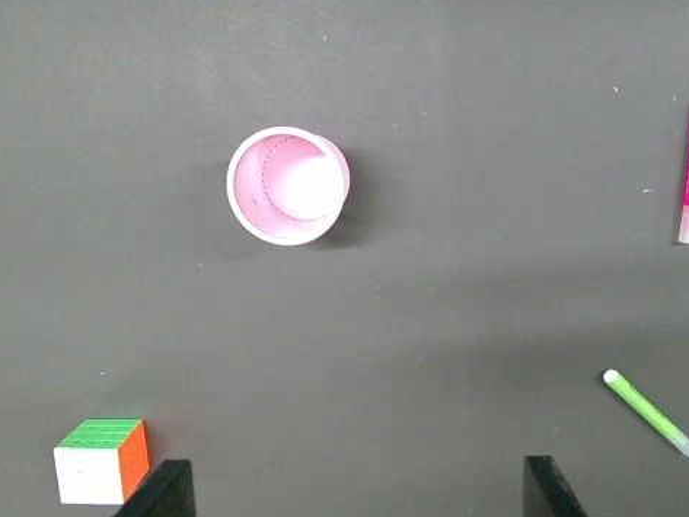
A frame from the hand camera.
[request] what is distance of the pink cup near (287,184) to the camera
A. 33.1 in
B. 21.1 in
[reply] B. 21.1 in
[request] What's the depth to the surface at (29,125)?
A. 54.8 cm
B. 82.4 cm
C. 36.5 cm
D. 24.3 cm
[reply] A. 54.8 cm
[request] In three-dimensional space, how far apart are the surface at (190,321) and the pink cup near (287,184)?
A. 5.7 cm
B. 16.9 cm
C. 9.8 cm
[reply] B. 16.9 cm
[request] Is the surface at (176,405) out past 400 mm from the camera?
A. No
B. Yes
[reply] B. Yes
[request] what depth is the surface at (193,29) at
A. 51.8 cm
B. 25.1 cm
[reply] A. 51.8 cm
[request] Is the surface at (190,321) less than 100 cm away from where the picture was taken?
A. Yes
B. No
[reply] A. Yes
